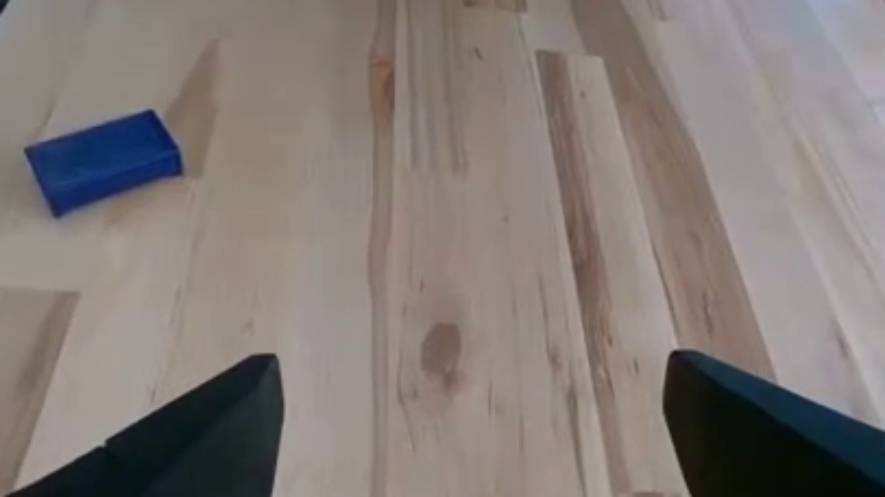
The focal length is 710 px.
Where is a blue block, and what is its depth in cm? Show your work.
Pixel: (94, 162)
Edges: (40, 182), (170, 137)
Span in pixels = √((170 - 40)² + (182 - 137)²) = 138 px
Real span ≈ 6.0 cm
Depth = focal length × real span / span in pixels = 710 × 6.0 / 138 = 30.9 cm
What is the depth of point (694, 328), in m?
0.33
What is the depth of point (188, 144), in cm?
35.9
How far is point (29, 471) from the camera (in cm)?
25.3
